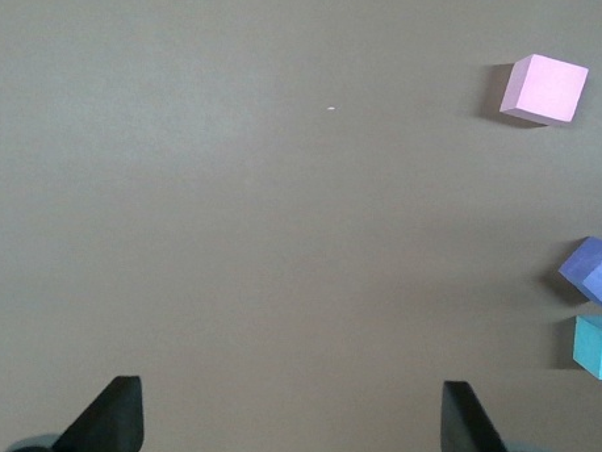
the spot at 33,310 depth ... 66.1 cm
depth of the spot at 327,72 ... 60.3 cm
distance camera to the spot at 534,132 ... 59.8 cm
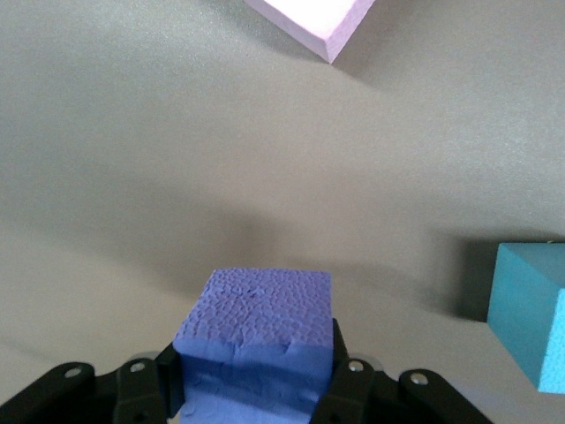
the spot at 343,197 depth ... 21.9 cm
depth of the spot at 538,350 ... 17.2 cm
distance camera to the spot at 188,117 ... 21.7 cm
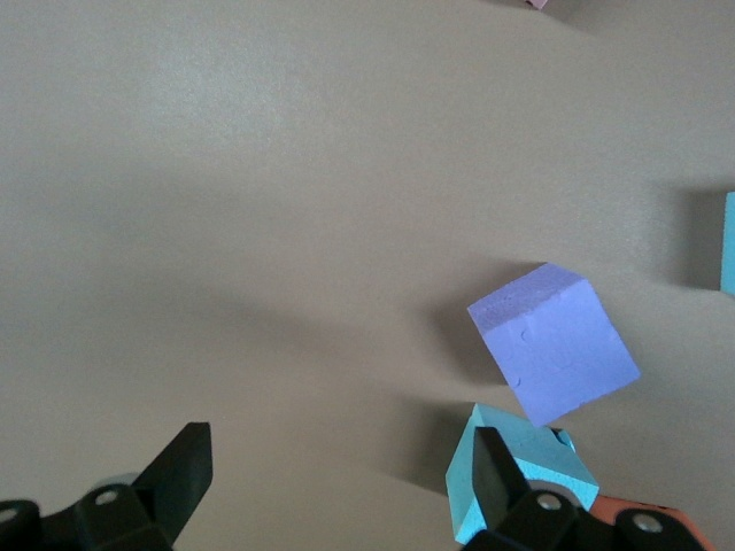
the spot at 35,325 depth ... 31.2 cm
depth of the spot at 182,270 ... 29.6 cm
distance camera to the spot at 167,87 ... 27.8 cm
